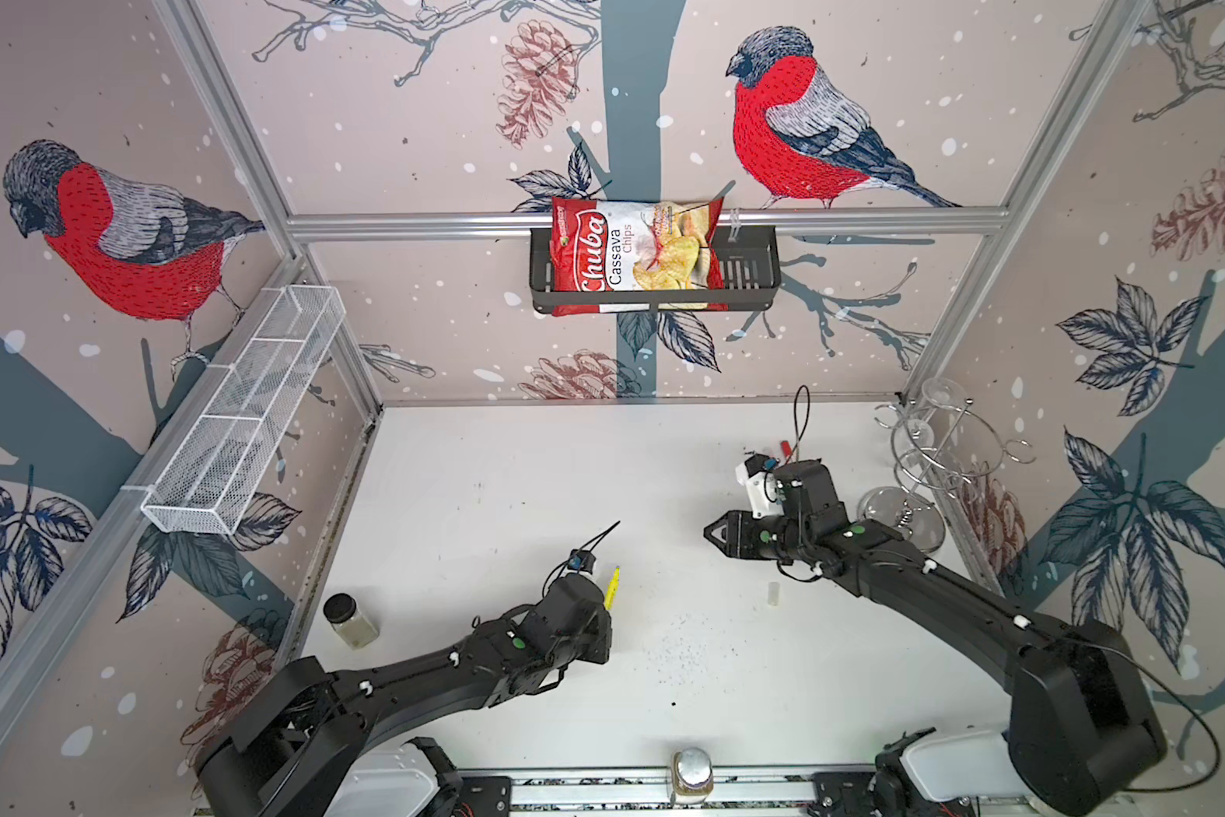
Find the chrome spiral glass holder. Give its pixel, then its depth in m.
(942, 443), 1.162 m
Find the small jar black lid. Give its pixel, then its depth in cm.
(341, 608), 84.4 cm
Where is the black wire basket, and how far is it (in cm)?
(753, 264), 96.3 cm
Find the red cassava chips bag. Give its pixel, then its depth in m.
(607, 255), 0.899 m
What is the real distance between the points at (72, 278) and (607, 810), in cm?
89.0
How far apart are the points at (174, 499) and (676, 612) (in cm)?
70.7
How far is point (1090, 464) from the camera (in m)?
0.787
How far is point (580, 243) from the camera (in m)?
0.890
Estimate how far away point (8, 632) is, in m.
0.534
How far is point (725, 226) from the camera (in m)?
0.914
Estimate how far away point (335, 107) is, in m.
0.831
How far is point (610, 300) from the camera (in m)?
0.908
